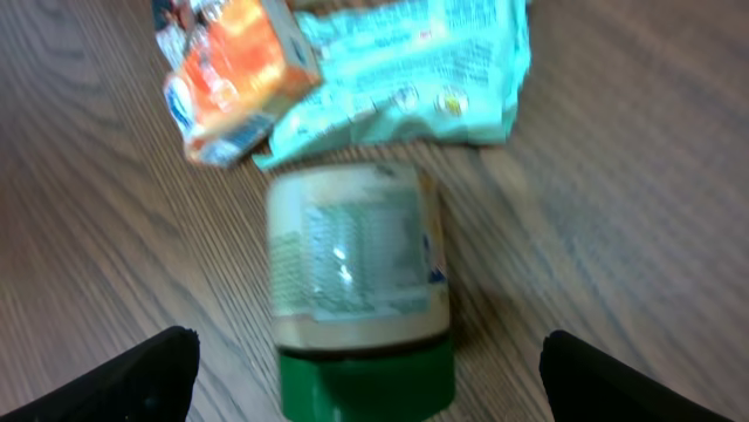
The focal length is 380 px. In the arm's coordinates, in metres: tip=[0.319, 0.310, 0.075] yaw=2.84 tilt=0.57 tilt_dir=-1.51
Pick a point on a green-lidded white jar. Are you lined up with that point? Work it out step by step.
Green-lidded white jar: pixel (355, 229)
Spot straight below the gripper: (385, 331)
Offset right in the image: about -0.010 m
Offset up in the image: about 0.031 m
Image right, in the arm's axes = (cos(yaw), sin(yaw)) = (cos(2.84), sin(2.84)) = (-0.955, 0.297)
Image up, in the arm's axes = (-sin(yaw), cos(yaw)) = (-0.297, -0.955)
Move = offset right * image right + offset up * image up = -0.010 * (-0.955, 0.297) + 0.031 * (-0.297, -0.955) = (0.000, -0.033) m
New position = tip + move = (0.319, 0.310) + (0.000, -0.033) = (0.319, 0.277) m
Length of the move = sqrt(0.000^2 + (-0.033)^2) = 0.033 m
Lined up (within 0.02 m)? 0.033 >= 0.02, so no
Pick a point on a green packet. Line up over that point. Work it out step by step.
Green packet: pixel (425, 59)
Spot straight below the gripper: (385, 331)
Offset right in the image: about 0.010 m
Offset up in the image: about 0.099 m
Image right, in the arm's axes = (cos(yaw), sin(yaw)) = (cos(2.84), sin(2.84)) = (-0.955, 0.297)
Image up, in the arm's axes = (-sin(yaw), cos(yaw)) = (-0.297, -0.955)
Move = offset right * image right + offset up * image up = 0.010 * (-0.955, 0.297) + 0.099 * (-0.297, -0.955) = (-0.039, -0.092) m
New position = tip + move = (0.319, 0.310) + (-0.039, -0.092) = (0.280, 0.218) m
Length of the move = sqrt((-0.039)^2 + (-0.092)^2) = 0.100 m
Lined up before moving (within 0.02 m)? 0.100 >= 0.02, so no
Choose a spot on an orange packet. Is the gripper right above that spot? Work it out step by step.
Orange packet: pixel (246, 75)
Spot straight below the gripper: (385, 331)
Offset right in the image: about -0.062 m
Offset up in the image: about 0.094 m
Image right, in the arm's axes = (cos(yaw), sin(yaw)) = (cos(2.84), sin(2.84)) = (-0.955, 0.297)
Image up, in the arm's axes = (-sin(yaw), cos(yaw)) = (-0.297, -0.955)
Move = offset right * image right + offset up * image up = -0.062 * (-0.955, 0.297) + 0.094 * (-0.297, -0.955) = (0.031, -0.108) m
New position = tip + move = (0.319, 0.310) + (0.031, -0.108) = (0.350, 0.202) m
Length of the move = sqrt(0.031^2 + (-0.108)^2) = 0.112 m
Lined up (within 0.02 m)? 0.112 >= 0.02, so no
